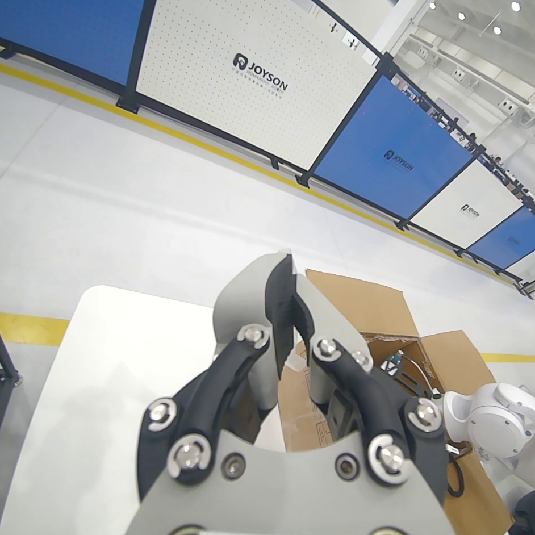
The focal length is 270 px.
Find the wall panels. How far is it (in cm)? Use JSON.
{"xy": [256, 83], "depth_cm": 185.2}
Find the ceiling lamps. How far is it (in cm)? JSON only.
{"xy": [498, 29], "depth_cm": 394.7}
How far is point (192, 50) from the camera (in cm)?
164.8
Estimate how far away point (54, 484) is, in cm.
30.0
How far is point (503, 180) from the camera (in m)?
2.758
